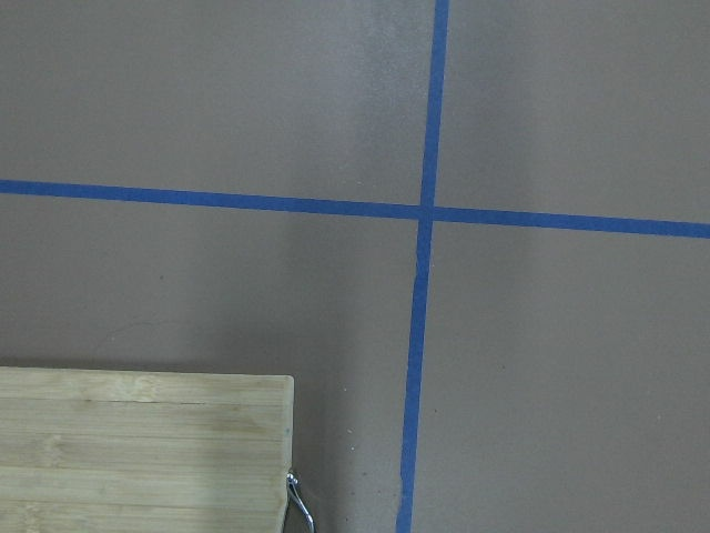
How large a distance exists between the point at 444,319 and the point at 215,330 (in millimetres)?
164

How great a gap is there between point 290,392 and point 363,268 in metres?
0.100

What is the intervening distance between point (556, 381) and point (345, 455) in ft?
0.513

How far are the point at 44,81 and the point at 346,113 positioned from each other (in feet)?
0.766

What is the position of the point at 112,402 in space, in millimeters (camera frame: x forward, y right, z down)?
(349, -166, 94)

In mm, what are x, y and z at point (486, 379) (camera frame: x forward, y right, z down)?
(359, 92, 80)

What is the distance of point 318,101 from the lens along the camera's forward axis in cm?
38.0

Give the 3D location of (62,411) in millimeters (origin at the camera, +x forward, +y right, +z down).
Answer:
(351, -201, 101)

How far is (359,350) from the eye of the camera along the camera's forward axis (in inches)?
14.34

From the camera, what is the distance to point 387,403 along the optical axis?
0.360m

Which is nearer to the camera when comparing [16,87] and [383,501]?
[383,501]

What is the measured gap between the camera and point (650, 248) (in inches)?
14.25

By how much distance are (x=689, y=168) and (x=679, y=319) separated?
108 millimetres

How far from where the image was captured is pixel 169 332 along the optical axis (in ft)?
1.216

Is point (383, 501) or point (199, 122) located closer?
point (383, 501)

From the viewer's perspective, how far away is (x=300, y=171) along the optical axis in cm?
37.6

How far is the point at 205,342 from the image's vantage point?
1.210 ft

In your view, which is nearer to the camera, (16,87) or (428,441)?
(428,441)

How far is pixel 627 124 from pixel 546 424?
0.222 metres

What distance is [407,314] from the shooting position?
365 millimetres

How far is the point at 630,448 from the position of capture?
352 millimetres
